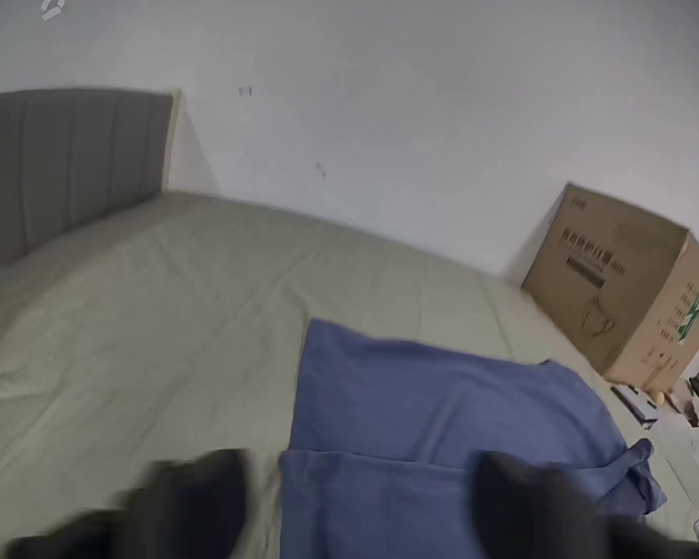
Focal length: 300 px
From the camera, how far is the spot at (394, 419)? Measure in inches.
12.2 in
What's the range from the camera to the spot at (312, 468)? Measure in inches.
9.0 in
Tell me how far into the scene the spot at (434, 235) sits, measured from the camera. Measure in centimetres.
109.1 cm
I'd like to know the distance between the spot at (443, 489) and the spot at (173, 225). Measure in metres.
0.749 m
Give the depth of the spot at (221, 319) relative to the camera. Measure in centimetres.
38.4 cm
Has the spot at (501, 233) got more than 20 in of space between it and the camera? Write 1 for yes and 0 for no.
1
